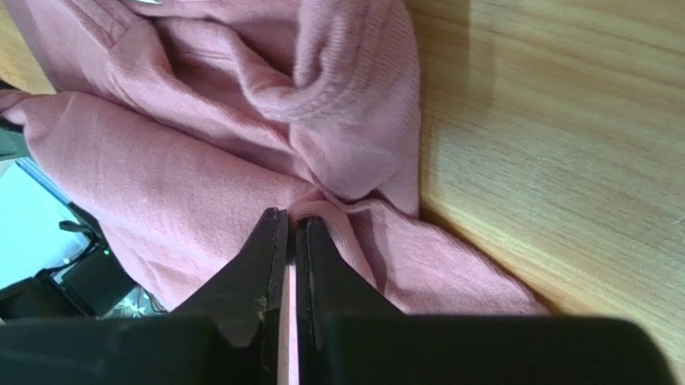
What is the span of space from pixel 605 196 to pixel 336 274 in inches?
2.20

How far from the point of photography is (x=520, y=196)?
4.96 inches

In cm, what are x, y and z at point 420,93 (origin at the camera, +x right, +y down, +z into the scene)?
(1.7, -2.3, 12.3)

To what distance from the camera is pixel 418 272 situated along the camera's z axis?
16.6cm

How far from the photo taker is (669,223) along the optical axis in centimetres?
10.5

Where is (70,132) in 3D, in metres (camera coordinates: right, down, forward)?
(-0.109, -0.024, 0.206)

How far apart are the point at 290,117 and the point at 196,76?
64 mm

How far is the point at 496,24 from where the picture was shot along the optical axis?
0.321ft

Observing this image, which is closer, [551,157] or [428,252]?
[551,157]

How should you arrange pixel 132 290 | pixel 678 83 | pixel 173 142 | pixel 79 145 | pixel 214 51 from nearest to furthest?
1. pixel 678 83
2. pixel 214 51
3. pixel 173 142
4. pixel 79 145
5. pixel 132 290

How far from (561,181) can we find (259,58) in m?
0.078

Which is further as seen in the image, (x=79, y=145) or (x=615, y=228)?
(x=79, y=145)

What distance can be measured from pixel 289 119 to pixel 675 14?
0.073 m

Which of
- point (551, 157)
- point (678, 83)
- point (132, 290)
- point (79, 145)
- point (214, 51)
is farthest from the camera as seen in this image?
point (132, 290)

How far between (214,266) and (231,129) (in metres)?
0.049

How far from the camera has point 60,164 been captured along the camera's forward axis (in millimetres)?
208

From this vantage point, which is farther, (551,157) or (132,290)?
(132,290)

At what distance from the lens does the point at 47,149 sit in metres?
0.211

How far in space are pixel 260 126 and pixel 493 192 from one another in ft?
0.220

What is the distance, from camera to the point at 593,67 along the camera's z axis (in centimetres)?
9.2

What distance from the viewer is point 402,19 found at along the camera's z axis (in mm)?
102

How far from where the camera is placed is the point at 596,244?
12.1cm

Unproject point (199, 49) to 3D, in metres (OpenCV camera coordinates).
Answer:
(-0.042, -0.042, 0.154)
